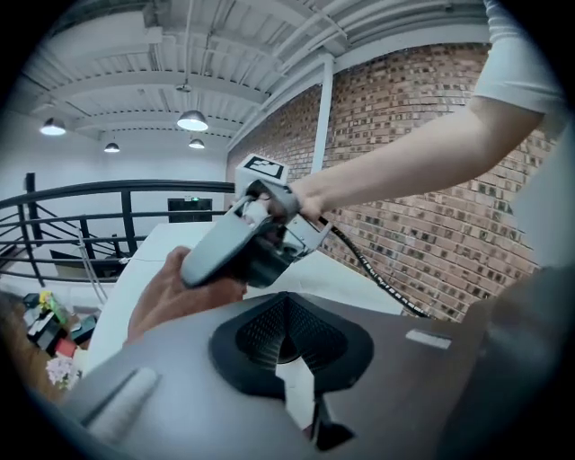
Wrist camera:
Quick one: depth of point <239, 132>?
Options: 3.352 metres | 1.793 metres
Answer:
3.352 metres
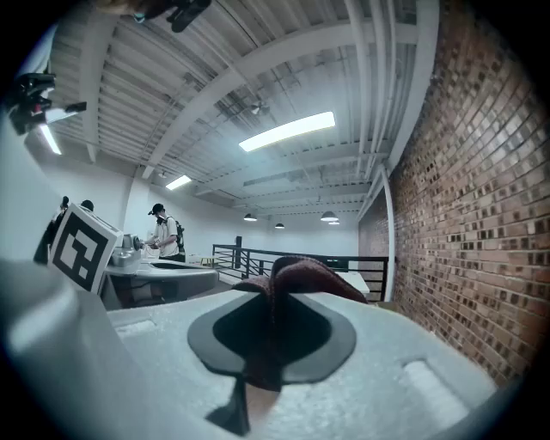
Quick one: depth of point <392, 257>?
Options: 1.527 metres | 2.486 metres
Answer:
1.527 metres
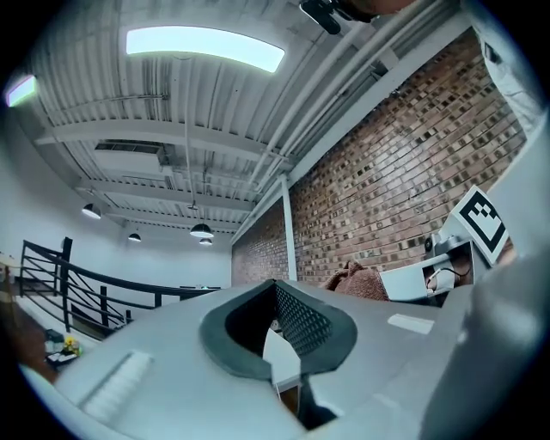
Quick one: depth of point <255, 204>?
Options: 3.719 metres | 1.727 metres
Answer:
3.719 metres
